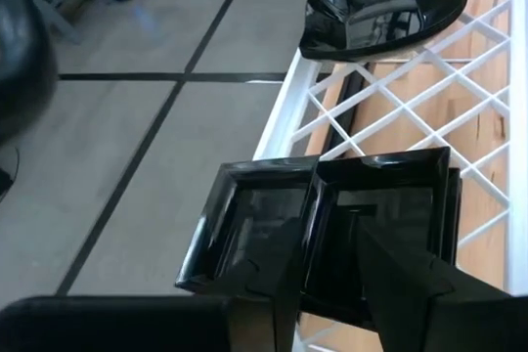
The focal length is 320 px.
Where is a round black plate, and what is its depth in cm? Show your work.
Location: (379, 23)
Endpoints: (303, 31), (441, 31)
Size in pixels = 441 - 303 = 138 px
Actual size ≈ 7.7 cm
Distance = focal length × actual size / size in pixels = 320 × 7.7 / 138 = 17.9 cm
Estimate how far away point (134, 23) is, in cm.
242.3
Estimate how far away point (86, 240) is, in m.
1.480
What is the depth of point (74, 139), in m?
1.899
